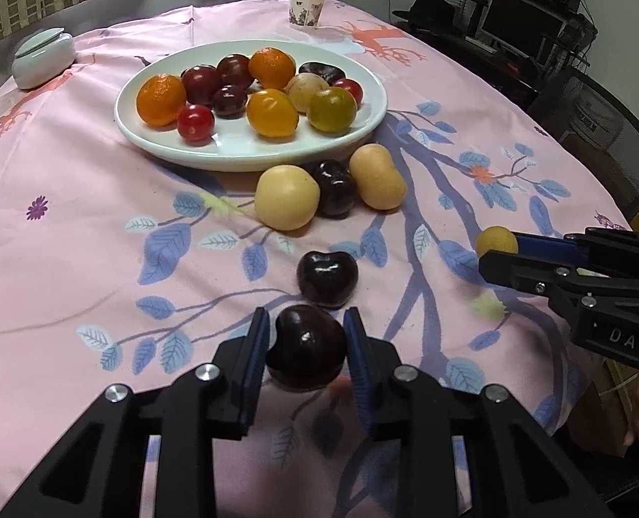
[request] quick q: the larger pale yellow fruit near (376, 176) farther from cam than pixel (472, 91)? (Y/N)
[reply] N.
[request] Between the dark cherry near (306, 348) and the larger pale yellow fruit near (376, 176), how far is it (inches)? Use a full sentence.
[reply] The vector from the larger pale yellow fruit near (376, 176) to the dark cherry near (306, 348) has a length of 4.7 inches.
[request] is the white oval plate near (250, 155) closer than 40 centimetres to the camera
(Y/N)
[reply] Y.
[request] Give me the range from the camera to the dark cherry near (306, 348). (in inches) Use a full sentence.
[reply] In camera coordinates, the dark cherry near (306, 348) has a depth of 4.2 inches.
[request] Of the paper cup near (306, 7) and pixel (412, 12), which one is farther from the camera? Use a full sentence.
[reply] In this photo, of pixel (412, 12) and the paper cup near (306, 7), the more distant one is pixel (412, 12).
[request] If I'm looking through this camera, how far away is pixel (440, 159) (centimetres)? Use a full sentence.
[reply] Along the camera's viewing axis, pixel (440, 159) is 25.4 centimetres out.
